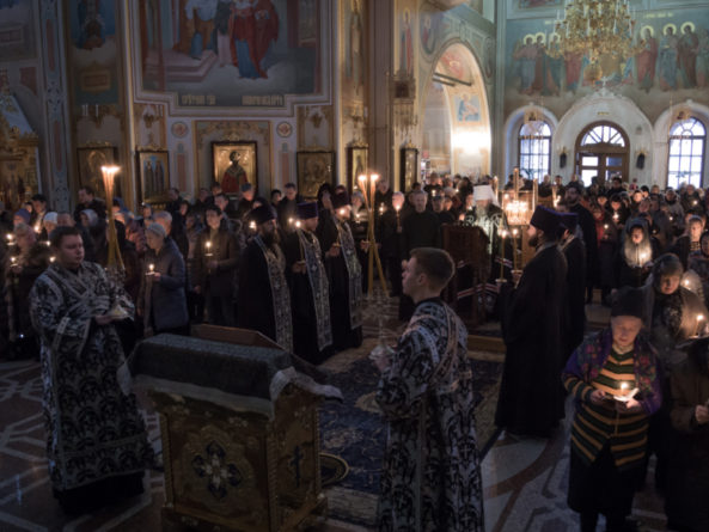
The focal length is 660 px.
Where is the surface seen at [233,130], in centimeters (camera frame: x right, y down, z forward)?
(-264, -296, 1469)

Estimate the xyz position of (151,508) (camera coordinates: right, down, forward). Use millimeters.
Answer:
(-1388, 1661, 4606)

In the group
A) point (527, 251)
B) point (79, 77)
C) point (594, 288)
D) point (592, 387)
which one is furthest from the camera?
point (79, 77)

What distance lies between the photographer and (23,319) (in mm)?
7978

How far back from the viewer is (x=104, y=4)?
44.1 feet

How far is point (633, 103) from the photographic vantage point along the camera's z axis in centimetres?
2304

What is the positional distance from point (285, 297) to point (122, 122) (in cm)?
831

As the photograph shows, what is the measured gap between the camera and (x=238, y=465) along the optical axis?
3.92m

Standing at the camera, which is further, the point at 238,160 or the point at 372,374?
the point at 238,160

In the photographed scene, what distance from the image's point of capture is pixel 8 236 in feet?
27.7

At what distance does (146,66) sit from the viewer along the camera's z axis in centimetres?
1388

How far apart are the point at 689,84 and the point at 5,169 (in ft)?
67.9

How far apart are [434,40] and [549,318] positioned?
14613mm

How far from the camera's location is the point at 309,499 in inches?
167

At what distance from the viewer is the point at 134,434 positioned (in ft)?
15.1

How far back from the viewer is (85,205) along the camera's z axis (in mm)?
11081

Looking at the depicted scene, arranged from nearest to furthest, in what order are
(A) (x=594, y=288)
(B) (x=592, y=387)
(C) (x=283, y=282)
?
1. (B) (x=592, y=387)
2. (C) (x=283, y=282)
3. (A) (x=594, y=288)

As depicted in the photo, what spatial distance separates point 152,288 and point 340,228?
2.53m

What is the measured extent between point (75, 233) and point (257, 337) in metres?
1.46

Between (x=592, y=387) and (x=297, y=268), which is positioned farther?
(x=297, y=268)

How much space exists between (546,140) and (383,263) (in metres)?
15.6

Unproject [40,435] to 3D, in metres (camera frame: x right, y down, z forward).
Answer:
(-2.70, 1.46, 5.84)

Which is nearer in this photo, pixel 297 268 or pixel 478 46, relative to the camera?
pixel 297 268
